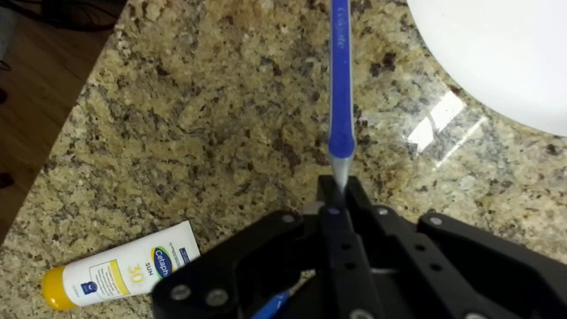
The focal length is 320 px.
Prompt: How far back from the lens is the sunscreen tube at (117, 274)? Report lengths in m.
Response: roughly 0.302 m

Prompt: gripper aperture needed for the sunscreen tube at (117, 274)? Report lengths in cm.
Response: roughly 4.7 cm

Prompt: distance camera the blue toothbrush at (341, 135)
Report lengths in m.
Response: roughly 0.148 m

